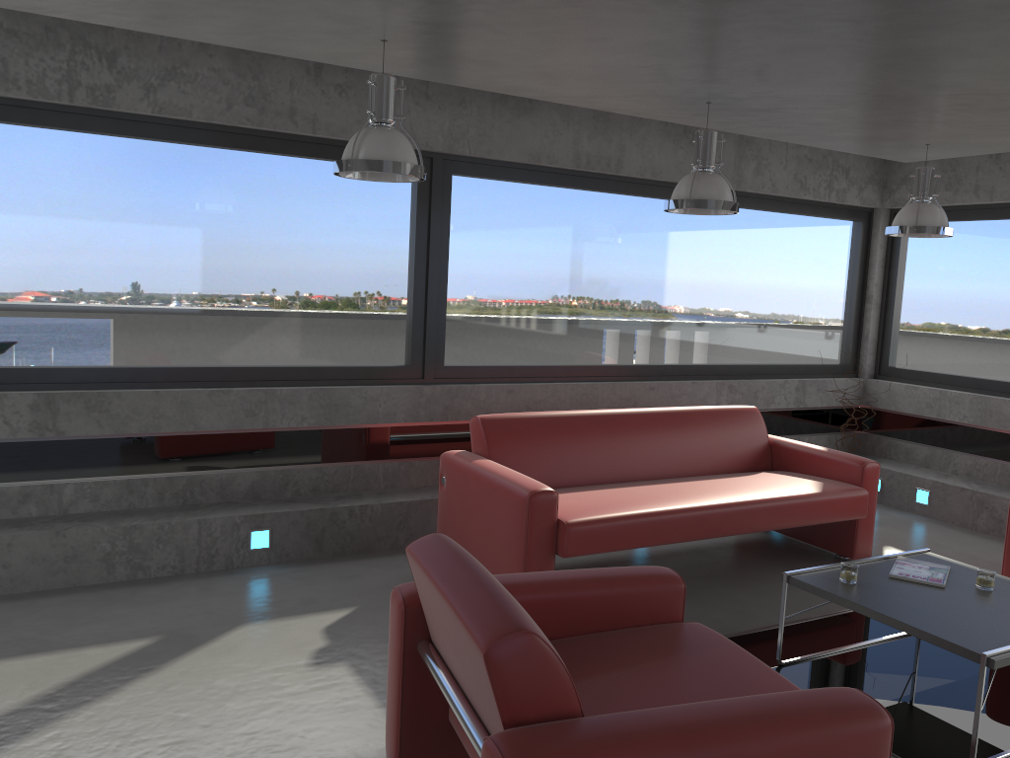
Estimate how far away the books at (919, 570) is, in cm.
405.3
